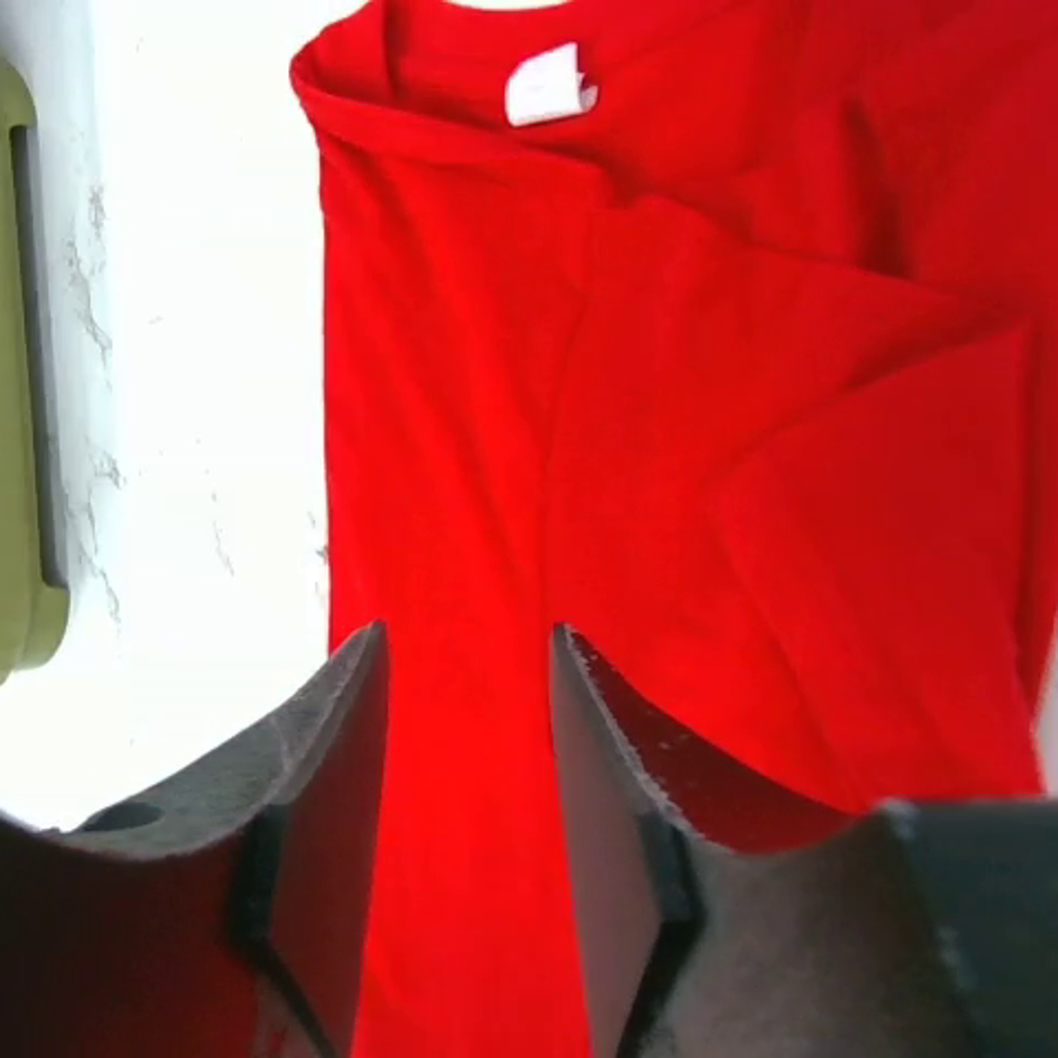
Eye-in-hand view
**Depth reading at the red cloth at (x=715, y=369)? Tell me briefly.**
22.7 centimetres, roughly.

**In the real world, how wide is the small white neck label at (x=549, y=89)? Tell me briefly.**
Maybe 2.4 centimetres.

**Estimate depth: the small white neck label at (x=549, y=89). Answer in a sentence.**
I'd say 25.1 centimetres.

